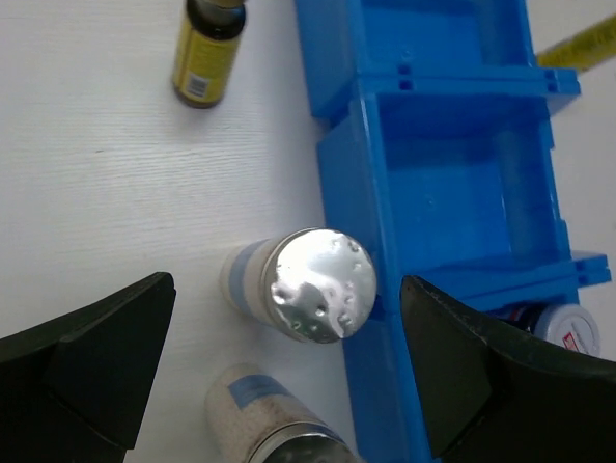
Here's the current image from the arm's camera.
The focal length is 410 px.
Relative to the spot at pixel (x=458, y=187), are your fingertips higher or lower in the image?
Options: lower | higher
lower

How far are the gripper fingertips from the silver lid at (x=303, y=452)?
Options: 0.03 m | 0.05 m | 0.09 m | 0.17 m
0.09 m

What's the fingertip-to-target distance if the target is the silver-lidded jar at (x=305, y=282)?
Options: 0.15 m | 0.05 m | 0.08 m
0.05 m

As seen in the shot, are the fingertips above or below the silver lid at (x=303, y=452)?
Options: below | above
above

